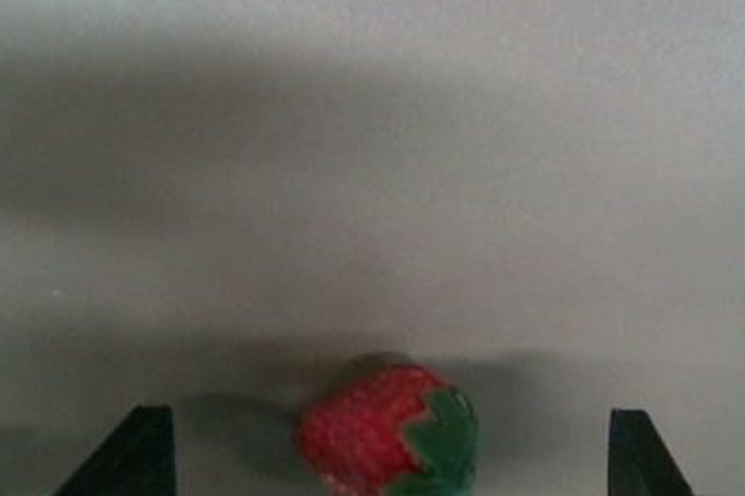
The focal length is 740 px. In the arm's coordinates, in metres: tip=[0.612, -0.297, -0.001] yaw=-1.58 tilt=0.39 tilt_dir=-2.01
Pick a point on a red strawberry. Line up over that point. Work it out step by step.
Red strawberry: at (388, 443)
Where the gripper would land: (393, 425)
Error right in the image: about -0.006 m
Error up in the image: about 0.008 m (measured in the arm's xy plane; from this camera angle, the point appears below the landing spot)
Image right, in the arm's axes = (cos(yaw), sin(yaw)) = (cos(-1.58), sin(-1.58)) = (-0.009, -1.000)
Image up, in the arm's axes = (-sin(yaw), cos(yaw)) = (1.000, -0.009)
Move = error right * image right + error up * image up = -0.006 * (-0.009, -1.000) + 0.008 * (1.000, -0.009) = (0.008, 0.006) m
Goal = tip + move = (0.612, -0.297) + (0.008, 0.006) = (0.620, -0.291) m
Distance to move = sqrt(0.008^2 + 0.006^2) = 0.010 m
Lined up before the move (within 0.02 m)? 0.010 < 0.02, so yes
